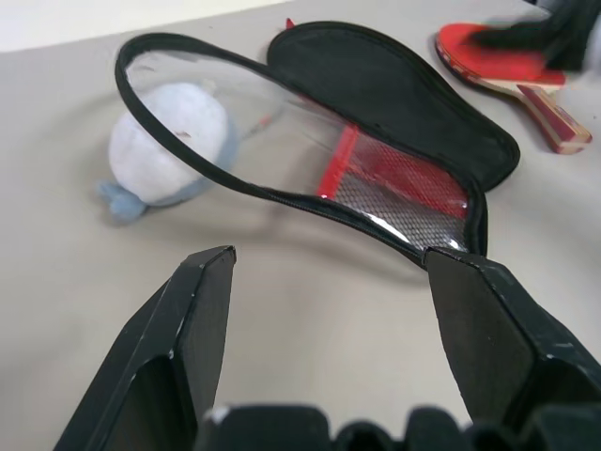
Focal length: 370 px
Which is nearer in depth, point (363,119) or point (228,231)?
point (228,231)
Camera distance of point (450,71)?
41.7 cm
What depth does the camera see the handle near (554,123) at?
34.8 cm
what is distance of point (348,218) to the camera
20.9 cm
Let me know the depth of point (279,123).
30.2 cm
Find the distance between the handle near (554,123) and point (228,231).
32.6 cm
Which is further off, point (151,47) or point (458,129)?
point (458,129)
